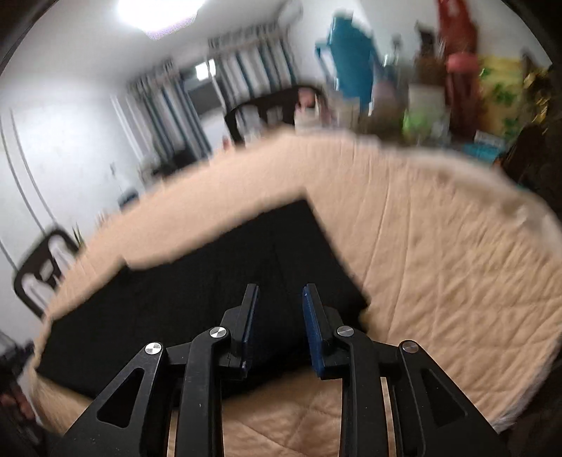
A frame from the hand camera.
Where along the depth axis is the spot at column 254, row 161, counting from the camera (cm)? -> 50.1 cm
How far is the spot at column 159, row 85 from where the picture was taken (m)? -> 2.963 m
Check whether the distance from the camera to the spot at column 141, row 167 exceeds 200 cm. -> yes
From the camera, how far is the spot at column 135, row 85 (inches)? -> 109.5 in
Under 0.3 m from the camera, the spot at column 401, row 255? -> yes
